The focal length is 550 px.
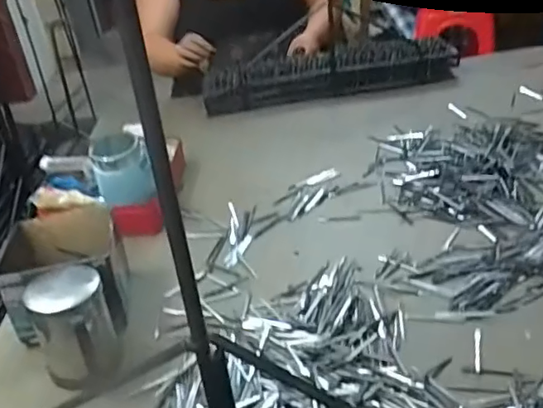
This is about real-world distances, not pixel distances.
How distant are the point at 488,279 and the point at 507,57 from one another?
0.605 metres

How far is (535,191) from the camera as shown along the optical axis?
767 millimetres

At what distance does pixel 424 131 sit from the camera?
0.945 meters

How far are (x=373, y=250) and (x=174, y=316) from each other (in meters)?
0.276

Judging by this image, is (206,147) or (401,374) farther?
(206,147)

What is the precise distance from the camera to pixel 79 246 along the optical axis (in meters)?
0.733

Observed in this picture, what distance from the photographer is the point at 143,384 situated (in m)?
0.591

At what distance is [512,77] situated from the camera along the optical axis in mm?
1027

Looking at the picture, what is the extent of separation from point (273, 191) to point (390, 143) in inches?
8.68

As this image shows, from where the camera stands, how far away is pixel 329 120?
1.020m

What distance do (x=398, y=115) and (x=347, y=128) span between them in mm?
100

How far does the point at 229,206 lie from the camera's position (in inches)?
33.81

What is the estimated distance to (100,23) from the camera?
2.218 meters

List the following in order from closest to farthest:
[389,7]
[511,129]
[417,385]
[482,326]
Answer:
1. [417,385]
2. [482,326]
3. [511,129]
4. [389,7]

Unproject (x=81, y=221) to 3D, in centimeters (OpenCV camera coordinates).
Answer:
(-24.9, 2.3, 72.4)

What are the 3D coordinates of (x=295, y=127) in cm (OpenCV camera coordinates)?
(4.5, -14.1, 101.7)

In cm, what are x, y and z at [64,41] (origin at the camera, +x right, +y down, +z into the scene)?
(-71.6, -56.1, 190.3)

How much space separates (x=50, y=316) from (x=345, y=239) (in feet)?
1.280

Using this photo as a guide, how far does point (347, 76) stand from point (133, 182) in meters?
0.507

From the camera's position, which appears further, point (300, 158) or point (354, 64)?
point (354, 64)

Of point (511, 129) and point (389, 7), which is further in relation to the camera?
point (389, 7)

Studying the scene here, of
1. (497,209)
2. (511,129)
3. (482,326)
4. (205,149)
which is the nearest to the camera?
(482,326)

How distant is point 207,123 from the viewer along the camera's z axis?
3.617 feet
